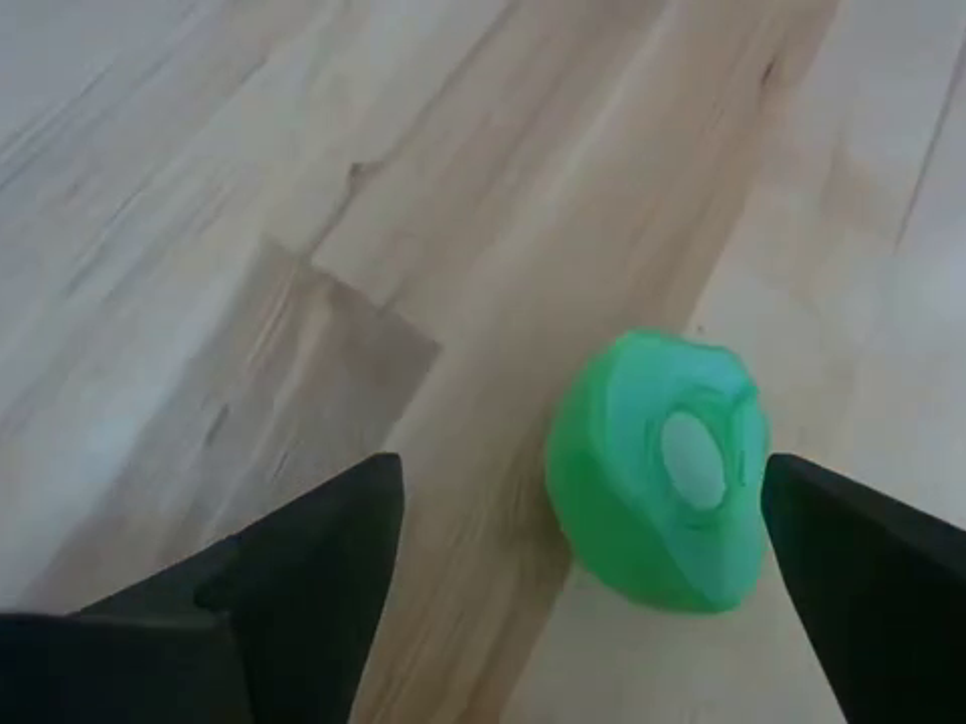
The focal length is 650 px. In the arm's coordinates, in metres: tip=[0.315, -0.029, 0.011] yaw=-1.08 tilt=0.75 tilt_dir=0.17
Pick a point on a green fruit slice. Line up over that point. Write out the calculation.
Green fruit slice: at (663, 473)
Going straight down, the gripper lands at: (581, 489)
Offset right in the image ≈ 0.015 m
Offset up in the image ≈ 0.003 m
Image right, in the arm's axes = (cos(yaw), sin(yaw)) = (cos(-1.08), sin(-1.08)) = (0.471, -0.882)
Image up, in the arm's axes = (-sin(yaw), cos(yaw)) = (0.882, 0.471)
Move = offset right · image right + offset up · image up = 0.015 · (0.471, -0.882) + 0.003 · (0.882, 0.471) = (0.010, -0.012) m
New position = tip + move = (0.315, -0.029) + (0.010, -0.012) = (0.325, -0.041) m
Length of the move = √(0.010² + (-0.012)²) = 0.016 m
Lined up to begin with (within 0.02 m)? 0.016 < 0.02, so yes
